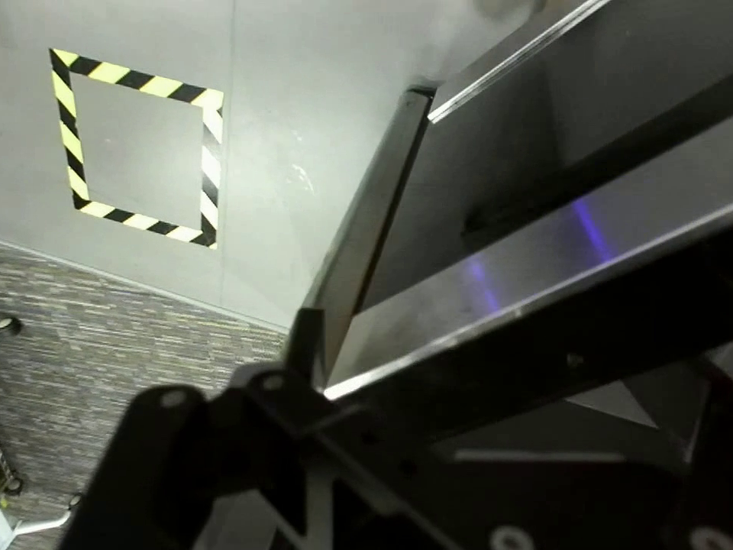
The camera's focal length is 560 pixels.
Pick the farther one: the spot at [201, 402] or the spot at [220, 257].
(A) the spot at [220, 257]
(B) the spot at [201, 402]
A
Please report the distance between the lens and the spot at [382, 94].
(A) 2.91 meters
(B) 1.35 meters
B
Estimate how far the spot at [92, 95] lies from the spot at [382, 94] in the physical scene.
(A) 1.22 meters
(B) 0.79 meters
B
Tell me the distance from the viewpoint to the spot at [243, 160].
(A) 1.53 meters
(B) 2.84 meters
A
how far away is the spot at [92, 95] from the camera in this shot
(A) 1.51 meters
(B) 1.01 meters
A
